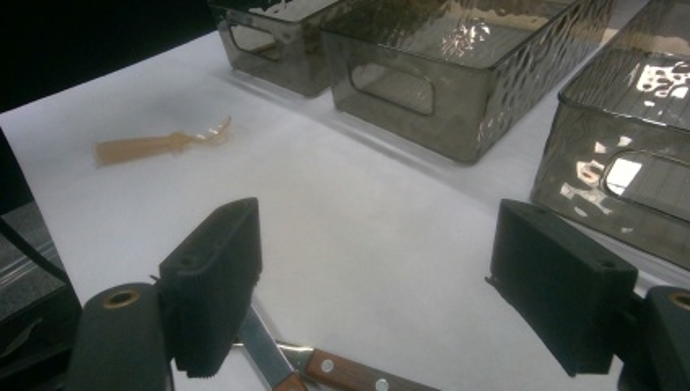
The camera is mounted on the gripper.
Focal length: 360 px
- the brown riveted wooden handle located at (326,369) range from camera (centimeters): 17
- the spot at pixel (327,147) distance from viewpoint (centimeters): 30
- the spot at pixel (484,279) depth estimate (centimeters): 20
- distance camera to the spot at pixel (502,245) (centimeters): 10
